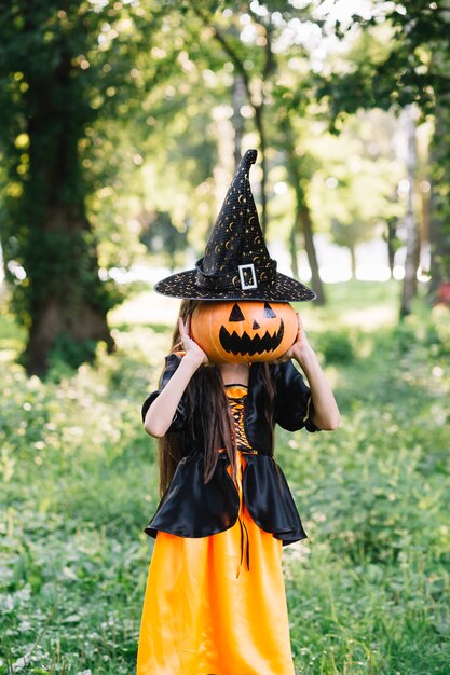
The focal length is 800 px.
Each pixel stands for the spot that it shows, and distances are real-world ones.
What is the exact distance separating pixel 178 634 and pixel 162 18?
11.2 m

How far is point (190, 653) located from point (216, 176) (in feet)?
67.0

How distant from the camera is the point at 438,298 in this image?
16.0 m

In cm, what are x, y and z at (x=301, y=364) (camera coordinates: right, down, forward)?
(30, 11, 309)

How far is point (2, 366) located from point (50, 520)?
5141 mm

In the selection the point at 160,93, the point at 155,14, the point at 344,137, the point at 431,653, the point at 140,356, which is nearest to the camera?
the point at 431,653

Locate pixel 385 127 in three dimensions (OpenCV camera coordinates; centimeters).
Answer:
(751, -981, 3722)

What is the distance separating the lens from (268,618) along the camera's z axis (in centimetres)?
296

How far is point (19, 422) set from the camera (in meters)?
7.55

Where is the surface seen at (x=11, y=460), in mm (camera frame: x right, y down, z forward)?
(-1686, 975, 6285)

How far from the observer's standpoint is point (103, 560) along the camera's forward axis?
480 cm

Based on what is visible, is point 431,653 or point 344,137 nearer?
point 431,653

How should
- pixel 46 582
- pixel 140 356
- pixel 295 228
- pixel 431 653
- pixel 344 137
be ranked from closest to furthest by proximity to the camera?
pixel 431 653
pixel 46 582
pixel 140 356
pixel 344 137
pixel 295 228

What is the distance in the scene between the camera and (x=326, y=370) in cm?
1243

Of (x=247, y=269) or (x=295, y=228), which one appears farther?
(x=295, y=228)

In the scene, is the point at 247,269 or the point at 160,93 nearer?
the point at 247,269

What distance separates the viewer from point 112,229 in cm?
1302

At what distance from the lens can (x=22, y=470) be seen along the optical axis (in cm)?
647

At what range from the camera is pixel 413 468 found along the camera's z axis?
19.7 ft

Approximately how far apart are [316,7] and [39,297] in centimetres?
792

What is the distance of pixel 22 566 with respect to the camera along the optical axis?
4645mm

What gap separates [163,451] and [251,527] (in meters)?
0.50

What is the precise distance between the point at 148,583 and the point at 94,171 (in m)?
10.3
